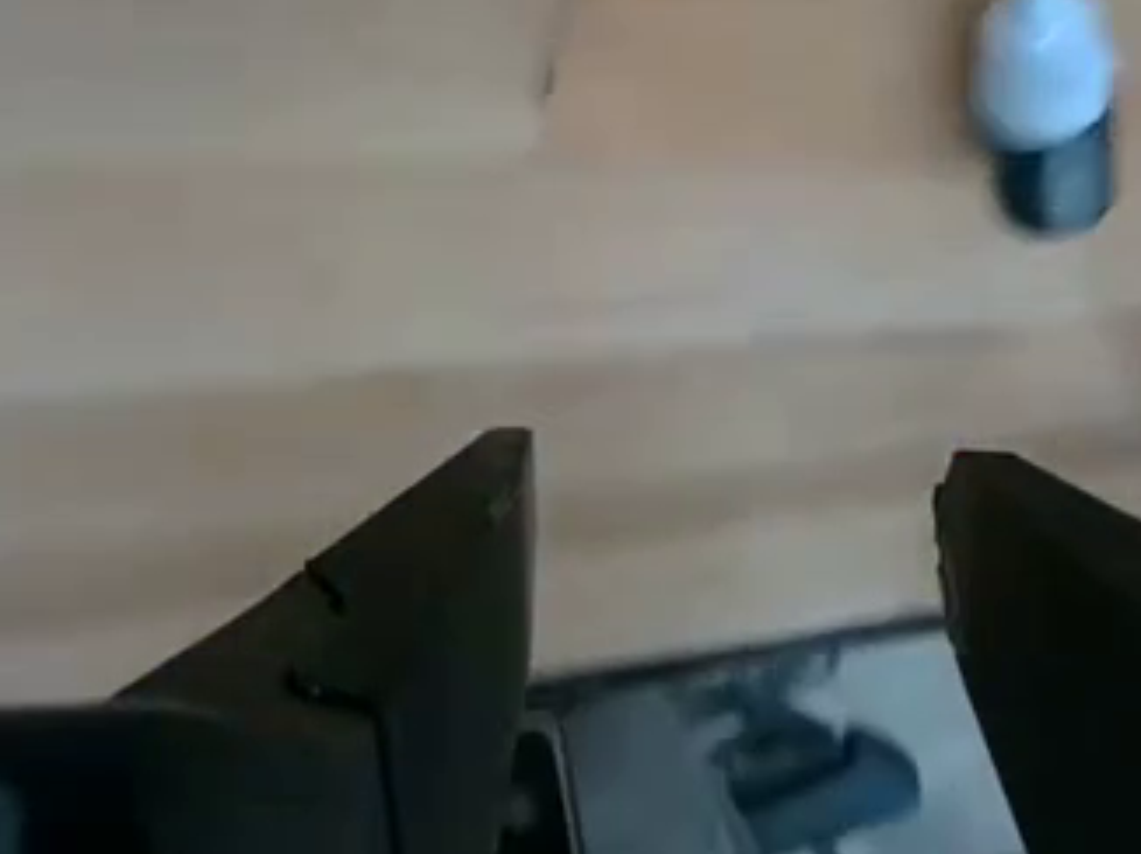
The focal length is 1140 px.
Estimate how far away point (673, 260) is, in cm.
18.4
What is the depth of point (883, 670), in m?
0.36
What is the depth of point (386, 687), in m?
0.06
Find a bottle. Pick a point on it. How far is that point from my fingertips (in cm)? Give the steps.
Where the fingertips would meet: at (751, 486), depth: about 11.0 cm
Bottle: at (1044, 68), depth: about 15.0 cm
Ahead = object depth - fingertip depth = 15.0 - 11.0 = 4.0 cm
Right of the fingertips: about 4.3 cm
Down from the fingertips: about -4.8 cm
Straight-line distance = sqrt(ahead^2 + right^2 + down^2) = sqrt(4.0^2 + 4.3^2 + (-4.8)^2) = 7.6 cm
